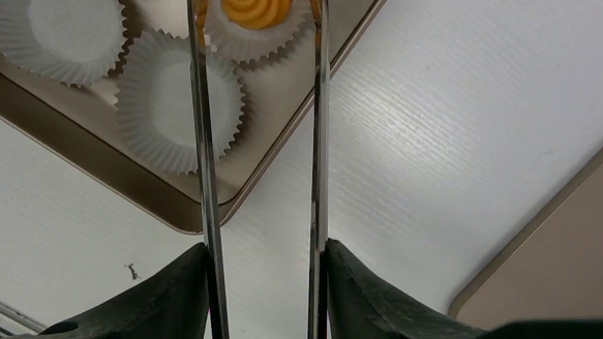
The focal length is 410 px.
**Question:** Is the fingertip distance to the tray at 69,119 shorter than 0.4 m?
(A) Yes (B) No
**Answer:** A

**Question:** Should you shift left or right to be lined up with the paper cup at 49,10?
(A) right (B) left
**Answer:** B

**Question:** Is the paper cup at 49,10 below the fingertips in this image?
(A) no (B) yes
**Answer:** A

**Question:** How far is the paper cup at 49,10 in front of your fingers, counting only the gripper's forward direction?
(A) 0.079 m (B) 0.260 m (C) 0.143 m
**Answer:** C

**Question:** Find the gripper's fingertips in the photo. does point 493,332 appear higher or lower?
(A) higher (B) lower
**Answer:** B

